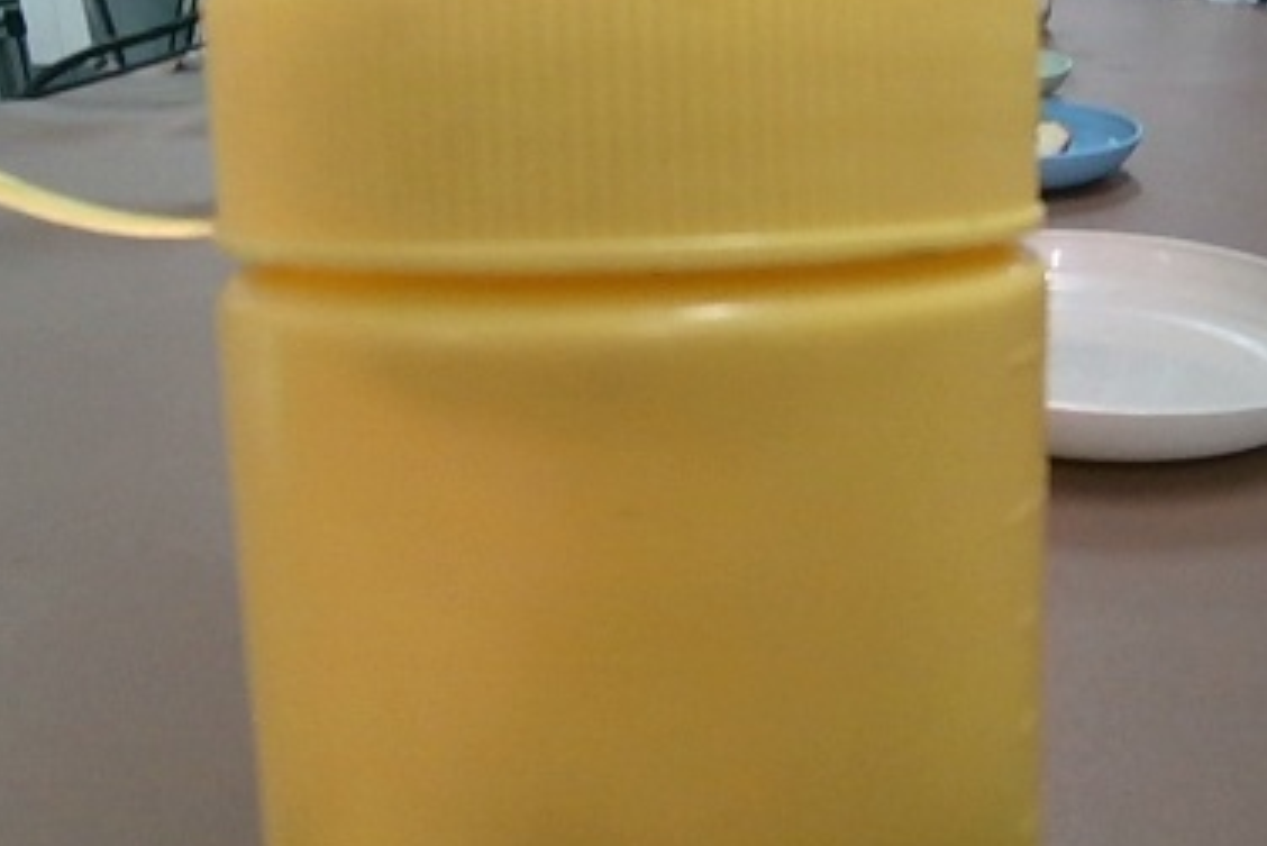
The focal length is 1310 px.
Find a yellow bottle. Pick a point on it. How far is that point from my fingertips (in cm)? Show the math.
Where the fingertips would meet: at (704, 827), depth: about 16.4 cm
Yellow bottle: at (631, 547), depth: about 7.5 cm
Forward = object depth - fingertip depth = 7.5 - 16.4 = -8.9 cm
Right of the fingertips: about 0.2 cm
Down from the fingertips: about -4.9 cm
Straight-line distance = sqrt(forward^2 + right^2 + down^2) = sqrt((-8.9)^2 + 0.2^2 + (-4.9)^2) = 10.2 cm
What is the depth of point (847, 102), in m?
0.077
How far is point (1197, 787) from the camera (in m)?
0.255
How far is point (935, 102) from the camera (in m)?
0.080
